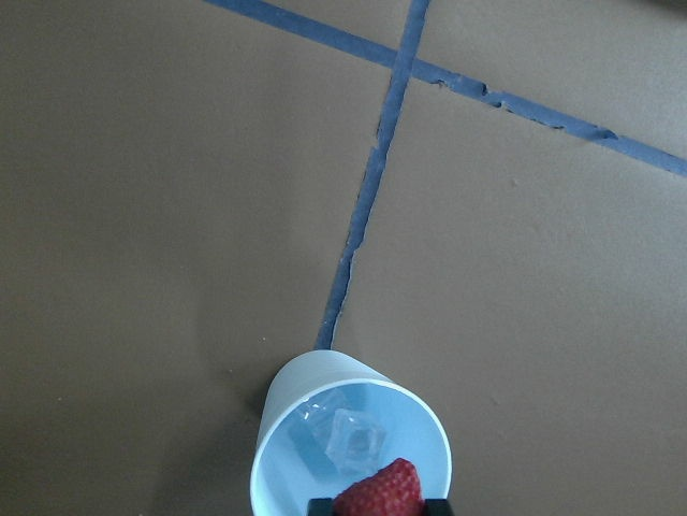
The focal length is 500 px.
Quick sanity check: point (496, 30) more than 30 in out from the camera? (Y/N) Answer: N.
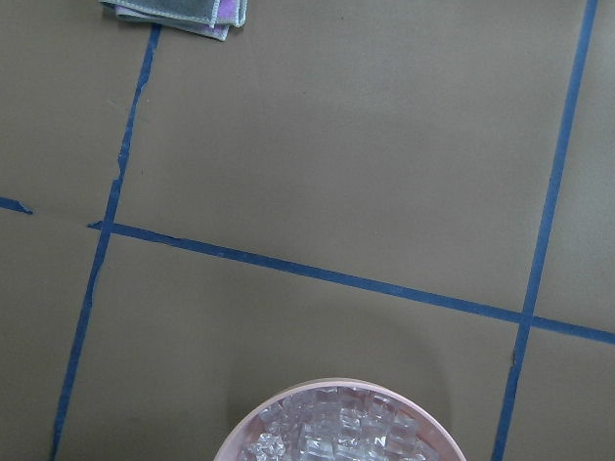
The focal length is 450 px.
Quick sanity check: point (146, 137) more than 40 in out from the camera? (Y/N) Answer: N.
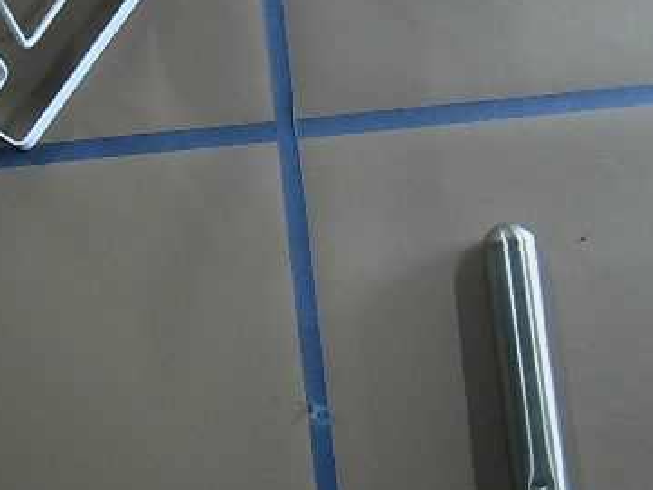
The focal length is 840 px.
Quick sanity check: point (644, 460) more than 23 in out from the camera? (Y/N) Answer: N.
